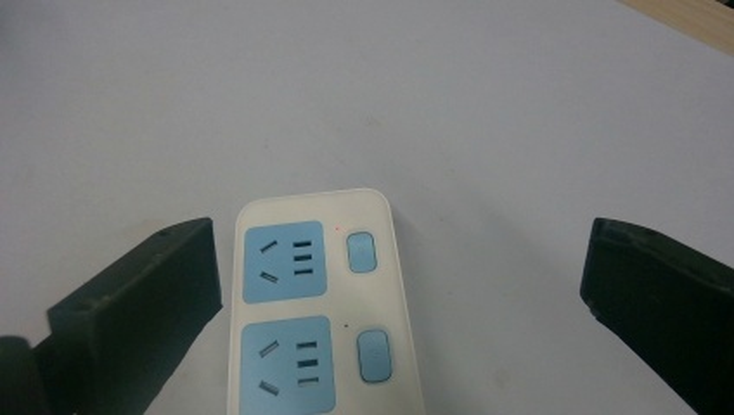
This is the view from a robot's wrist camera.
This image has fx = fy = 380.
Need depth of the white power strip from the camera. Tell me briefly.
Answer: 0.149 metres.
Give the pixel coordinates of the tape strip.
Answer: No tape strip in view, so I can't say.
